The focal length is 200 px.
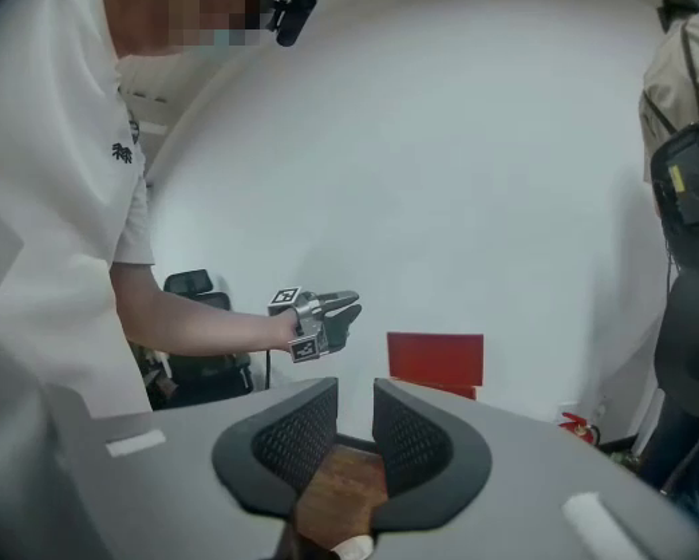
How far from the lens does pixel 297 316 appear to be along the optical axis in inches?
14.65

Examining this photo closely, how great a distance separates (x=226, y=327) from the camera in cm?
33.0

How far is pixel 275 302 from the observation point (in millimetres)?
399

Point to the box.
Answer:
(435, 362)

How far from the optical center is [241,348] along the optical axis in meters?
0.333

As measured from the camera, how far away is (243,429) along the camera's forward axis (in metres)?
0.055

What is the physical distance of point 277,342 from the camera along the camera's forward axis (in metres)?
0.351
